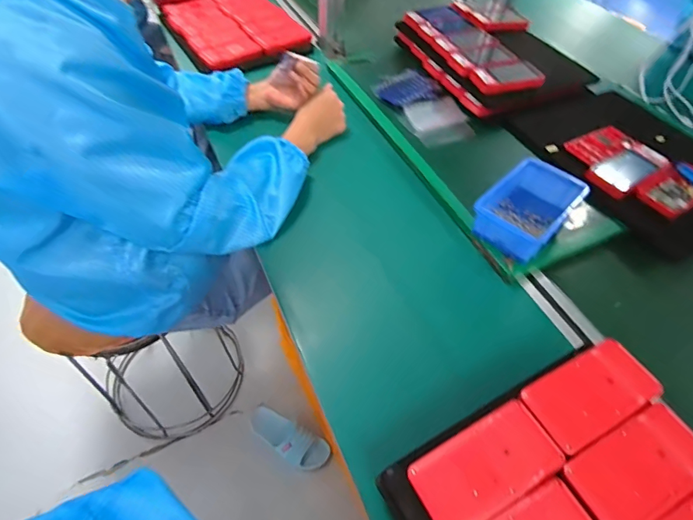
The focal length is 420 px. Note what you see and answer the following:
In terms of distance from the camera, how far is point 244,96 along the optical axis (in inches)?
29.88

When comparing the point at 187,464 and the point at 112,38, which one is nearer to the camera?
the point at 112,38

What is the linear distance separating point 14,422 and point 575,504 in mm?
1623

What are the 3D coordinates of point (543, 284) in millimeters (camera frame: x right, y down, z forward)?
(262, 32, 557)

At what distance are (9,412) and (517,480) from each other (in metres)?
1.615

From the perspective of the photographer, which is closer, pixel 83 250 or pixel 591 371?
pixel 591 371

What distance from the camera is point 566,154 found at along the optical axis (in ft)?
2.287

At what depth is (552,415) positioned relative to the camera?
0.374 metres

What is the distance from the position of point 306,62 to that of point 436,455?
0.617 metres

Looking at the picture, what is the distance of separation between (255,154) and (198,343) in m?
0.795

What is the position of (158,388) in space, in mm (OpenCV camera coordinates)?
(-568, 388, 1269)

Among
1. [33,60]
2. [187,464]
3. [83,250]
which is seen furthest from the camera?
[187,464]

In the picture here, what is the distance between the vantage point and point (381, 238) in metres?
0.622

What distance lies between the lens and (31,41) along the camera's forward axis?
0.370 metres

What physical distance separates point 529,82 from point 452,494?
0.697 m

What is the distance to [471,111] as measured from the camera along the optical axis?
77.1 cm

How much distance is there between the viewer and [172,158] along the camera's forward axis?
1.545ft

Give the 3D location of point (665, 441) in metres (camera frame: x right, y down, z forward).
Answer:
(0.273, 0.156, 0.360)

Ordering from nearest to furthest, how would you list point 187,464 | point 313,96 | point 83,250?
point 83,250 < point 313,96 < point 187,464

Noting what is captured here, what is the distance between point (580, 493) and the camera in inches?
13.23

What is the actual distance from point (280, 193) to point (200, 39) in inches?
21.77

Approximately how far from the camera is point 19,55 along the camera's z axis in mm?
373

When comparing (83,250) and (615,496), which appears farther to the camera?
(83,250)
